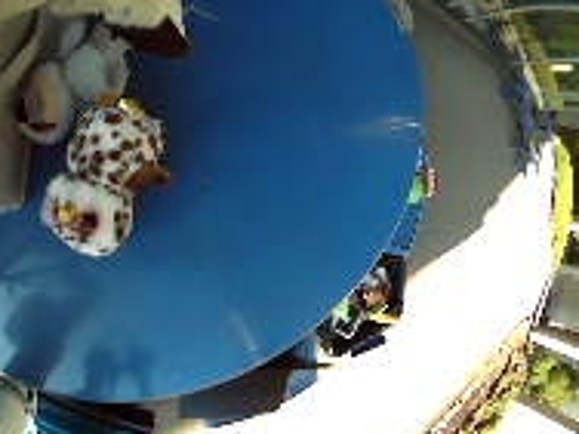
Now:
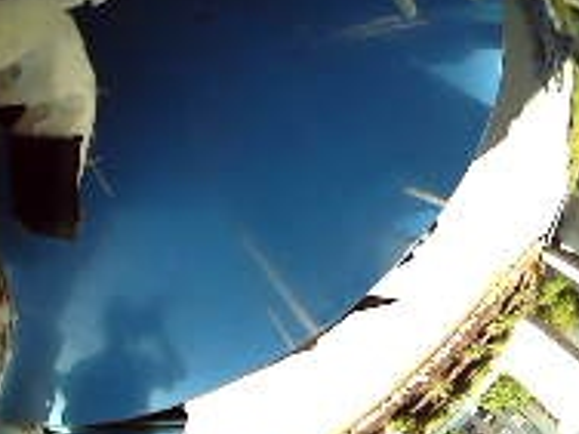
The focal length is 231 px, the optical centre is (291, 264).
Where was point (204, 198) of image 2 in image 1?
[197, 275]
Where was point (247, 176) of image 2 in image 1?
[218, 268]
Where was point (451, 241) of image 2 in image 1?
[427, 329]
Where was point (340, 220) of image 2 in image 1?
[268, 295]
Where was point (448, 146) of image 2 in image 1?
[350, 252]
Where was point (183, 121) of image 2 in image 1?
[192, 240]
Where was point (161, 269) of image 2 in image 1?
[169, 305]
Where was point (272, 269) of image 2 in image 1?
[226, 317]
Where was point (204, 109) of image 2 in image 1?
[202, 236]
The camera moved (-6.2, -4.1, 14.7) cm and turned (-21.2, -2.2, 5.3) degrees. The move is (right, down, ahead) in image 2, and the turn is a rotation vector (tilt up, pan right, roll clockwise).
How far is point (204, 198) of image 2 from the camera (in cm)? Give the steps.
In image 1: (197, 275)
Lens distortion: small
Without the rotation = (197, 275) rotated by (21.2, 2.2, -5.3) degrees = (201, 196)
Parallax in x = 201 - 204 = -3 px, too small to triangulate
Depth by eye ≈ 12.8 cm
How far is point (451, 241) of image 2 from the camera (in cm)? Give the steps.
In image 1: (427, 329)
Lens distortion: too large to triangulate
Depth by eye ≈ 185.2 cm
